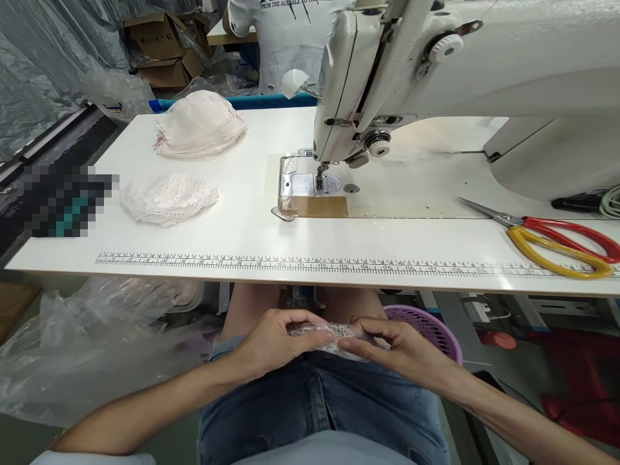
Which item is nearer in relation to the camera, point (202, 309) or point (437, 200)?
point (437, 200)

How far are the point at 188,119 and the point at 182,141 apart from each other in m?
0.053

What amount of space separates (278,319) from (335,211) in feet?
0.674

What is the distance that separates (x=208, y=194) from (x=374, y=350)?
1.073 feet

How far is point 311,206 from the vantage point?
0.317 metres

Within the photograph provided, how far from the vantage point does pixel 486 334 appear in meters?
0.968

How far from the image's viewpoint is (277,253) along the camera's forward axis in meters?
0.264

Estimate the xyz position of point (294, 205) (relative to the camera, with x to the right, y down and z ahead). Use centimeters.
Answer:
(-2.5, -5.5, 31.3)

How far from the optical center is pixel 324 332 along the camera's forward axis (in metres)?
0.244

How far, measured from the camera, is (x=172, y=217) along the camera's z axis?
256 mm

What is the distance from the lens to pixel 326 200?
1.073 ft

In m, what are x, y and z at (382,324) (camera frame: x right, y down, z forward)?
(0.076, 0.134, 0.250)

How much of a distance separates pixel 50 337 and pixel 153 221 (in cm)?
57.4

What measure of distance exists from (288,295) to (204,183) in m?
0.856

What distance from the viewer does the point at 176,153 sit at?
33.4 cm

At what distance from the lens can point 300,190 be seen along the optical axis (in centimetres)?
33.3

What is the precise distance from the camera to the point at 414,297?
1.066 meters

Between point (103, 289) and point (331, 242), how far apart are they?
0.875 meters

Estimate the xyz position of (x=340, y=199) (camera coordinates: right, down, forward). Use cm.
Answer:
(4.3, -6.7, 33.0)
